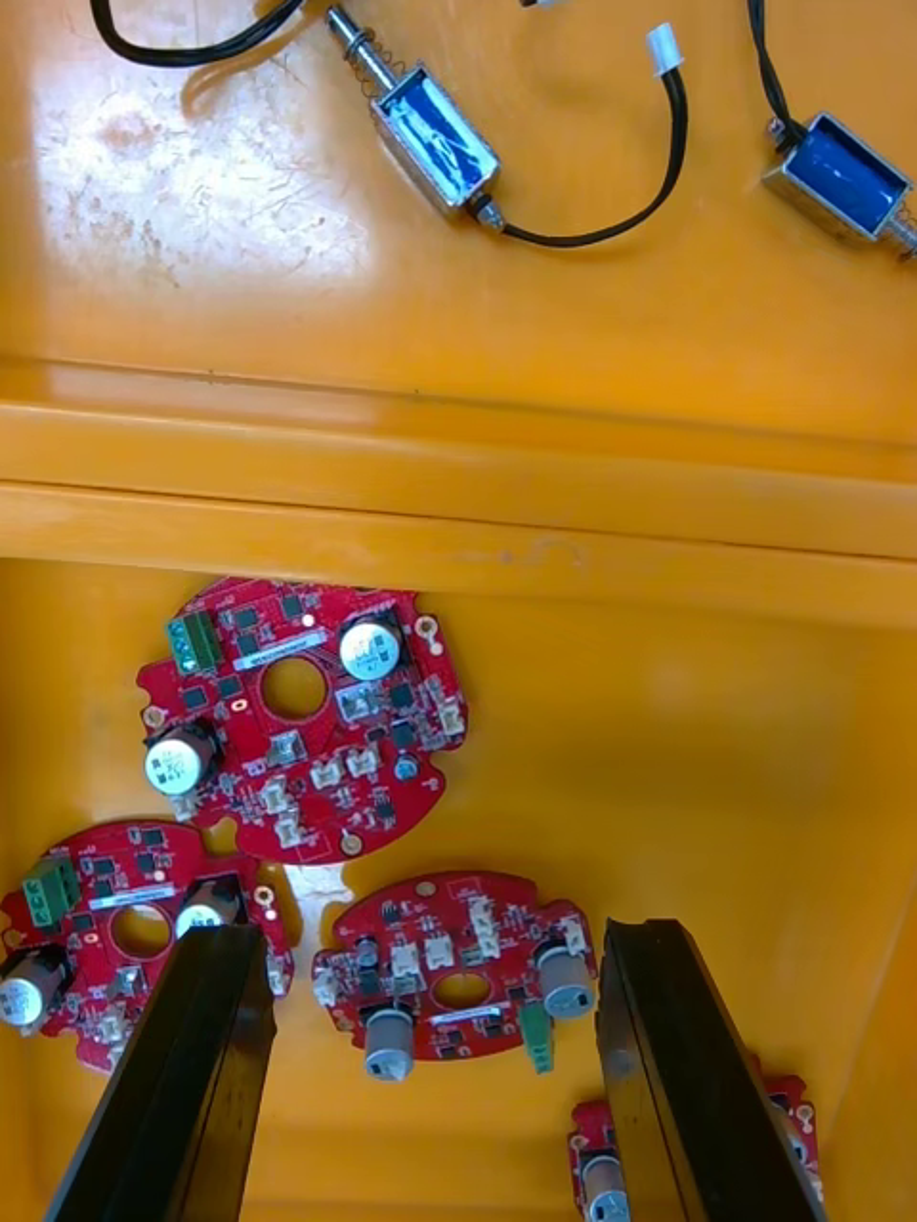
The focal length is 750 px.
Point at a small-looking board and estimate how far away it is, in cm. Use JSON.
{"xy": [90, 936], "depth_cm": 24.2}
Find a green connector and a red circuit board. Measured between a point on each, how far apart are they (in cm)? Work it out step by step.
Green connector: at (52, 888), depth ≈ 23.2 cm
Red circuit board: at (319, 787), depth ≈ 21.3 cm
Difference in the image plane ≈ 9.4 cm
Depth difference = 23.2 − 21.3 = 1.9 cm
Straight-line distance = √(difference in the image plane² + depth difference²) = √(9.4² + 1.9²) = 9.6 cm
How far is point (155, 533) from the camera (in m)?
0.147
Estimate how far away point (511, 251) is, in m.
0.192
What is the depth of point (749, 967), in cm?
25.9
